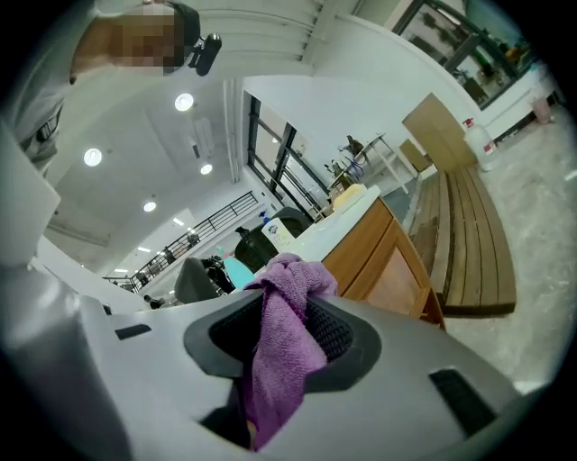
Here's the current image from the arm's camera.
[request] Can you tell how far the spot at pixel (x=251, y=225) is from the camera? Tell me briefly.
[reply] The range from the camera to the spot at pixel (x=251, y=225) is 627 cm.
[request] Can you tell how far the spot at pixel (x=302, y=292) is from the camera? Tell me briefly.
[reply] The range from the camera to the spot at pixel (x=302, y=292) is 10 cm.
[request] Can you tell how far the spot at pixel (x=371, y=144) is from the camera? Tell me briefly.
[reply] The range from the camera to the spot at pixel (x=371, y=144) is 135 cm.
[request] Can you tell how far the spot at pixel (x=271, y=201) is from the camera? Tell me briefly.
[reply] The range from the camera to the spot at pixel (x=271, y=201) is 581 cm.
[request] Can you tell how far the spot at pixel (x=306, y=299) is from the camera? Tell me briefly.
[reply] The range from the camera to the spot at pixel (x=306, y=299) is 9 cm.
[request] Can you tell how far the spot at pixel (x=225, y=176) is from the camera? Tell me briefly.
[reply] The range from the camera to the spot at pixel (x=225, y=176) is 610 cm.
